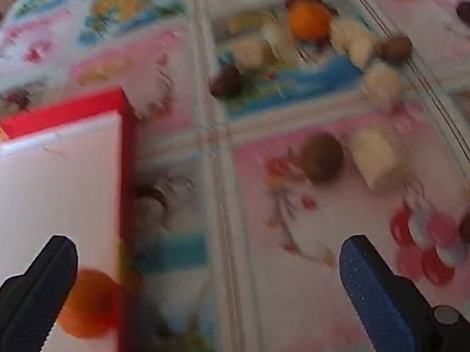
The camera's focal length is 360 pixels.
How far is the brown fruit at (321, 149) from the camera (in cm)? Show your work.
True span ≈ 2.5 cm
Opposite edges: (321, 132), (321, 183)
Span in pixels = 183 - 132 = 51 px
Distance from the camera = focal length · true span / span in pixels = 360 · 2.5 / 51 = 17.6 cm
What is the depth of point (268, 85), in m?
0.238
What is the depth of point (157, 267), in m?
0.179
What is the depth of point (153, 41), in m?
0.310
